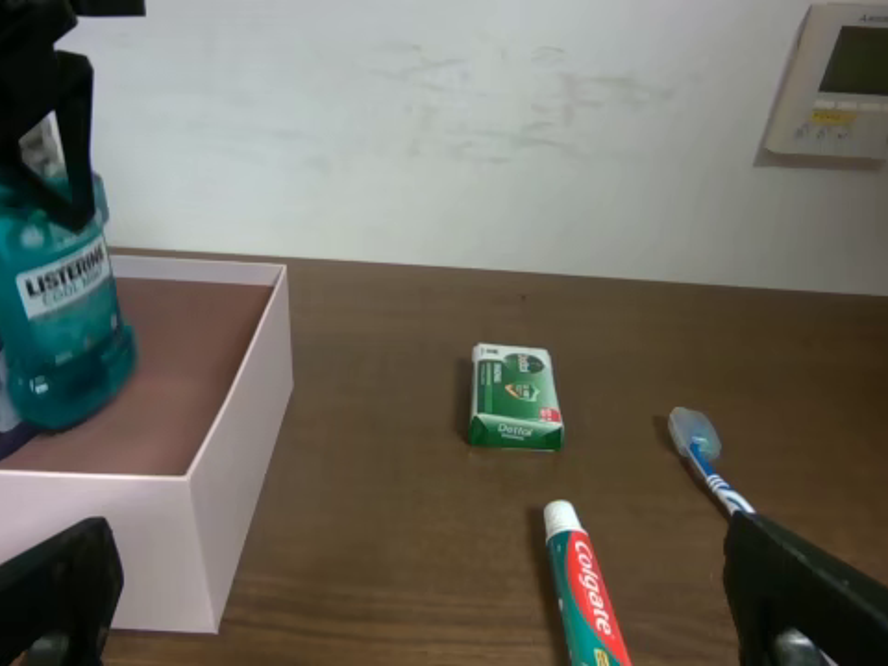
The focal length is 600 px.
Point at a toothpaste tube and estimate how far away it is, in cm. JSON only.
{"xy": [587, 611], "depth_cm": 25.7}
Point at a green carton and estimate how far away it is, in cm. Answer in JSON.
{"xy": [513, 400], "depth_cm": 37.9}
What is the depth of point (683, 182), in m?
0.587
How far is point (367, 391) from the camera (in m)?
0.423
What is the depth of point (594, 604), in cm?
26.1
